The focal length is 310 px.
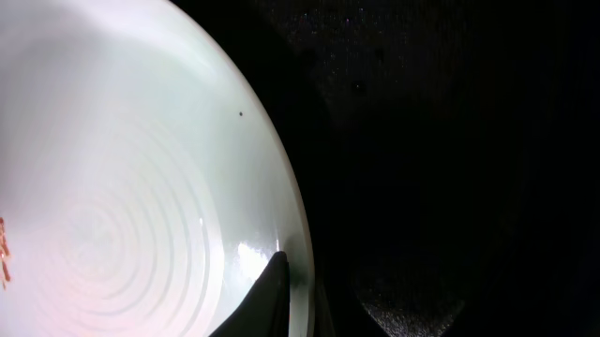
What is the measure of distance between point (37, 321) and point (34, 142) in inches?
3.00

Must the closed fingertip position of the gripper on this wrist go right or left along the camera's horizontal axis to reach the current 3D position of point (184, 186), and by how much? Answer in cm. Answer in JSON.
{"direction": "left", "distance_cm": 3.8}

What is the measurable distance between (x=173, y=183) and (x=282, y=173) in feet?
0.13

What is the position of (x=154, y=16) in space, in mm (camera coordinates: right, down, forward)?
(-46, -49, 98)

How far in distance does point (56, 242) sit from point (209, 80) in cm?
9.3

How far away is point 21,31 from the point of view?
0.11 meters

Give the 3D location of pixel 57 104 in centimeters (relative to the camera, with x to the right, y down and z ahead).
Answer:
(-8.9, -2.4, 11.2)

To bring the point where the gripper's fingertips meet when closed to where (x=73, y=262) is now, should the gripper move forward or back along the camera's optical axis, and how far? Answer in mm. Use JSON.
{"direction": "forward", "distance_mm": 24}

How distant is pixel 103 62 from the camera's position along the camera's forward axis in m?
0.10

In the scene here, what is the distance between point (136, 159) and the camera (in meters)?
0.11

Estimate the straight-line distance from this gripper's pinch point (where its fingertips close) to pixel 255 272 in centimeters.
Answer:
1.4

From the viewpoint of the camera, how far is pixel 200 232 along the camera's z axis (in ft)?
0.34

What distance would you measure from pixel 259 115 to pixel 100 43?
6.3cm

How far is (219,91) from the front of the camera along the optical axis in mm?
92

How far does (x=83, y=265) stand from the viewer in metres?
0.12

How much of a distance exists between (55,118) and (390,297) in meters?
0.14

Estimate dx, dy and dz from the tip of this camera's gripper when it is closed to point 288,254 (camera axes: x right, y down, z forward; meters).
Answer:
(-0.002, -0.009, -0.005)

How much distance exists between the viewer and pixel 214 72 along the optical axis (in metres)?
0.09

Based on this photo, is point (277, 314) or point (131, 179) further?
point (131, 179)

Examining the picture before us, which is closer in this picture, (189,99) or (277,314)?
(277,314)

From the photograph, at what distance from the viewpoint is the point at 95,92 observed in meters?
0.11

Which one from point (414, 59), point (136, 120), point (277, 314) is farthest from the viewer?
point (136, 120)

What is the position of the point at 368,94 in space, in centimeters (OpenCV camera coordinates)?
(2.1, -2.1, 8.8)

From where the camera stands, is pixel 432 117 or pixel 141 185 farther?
pixel 141 185

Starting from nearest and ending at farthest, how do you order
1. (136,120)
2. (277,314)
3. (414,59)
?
(277,314) < (414,59) < (136,120)

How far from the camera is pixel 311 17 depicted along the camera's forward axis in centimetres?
8.9

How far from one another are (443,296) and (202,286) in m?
0.08
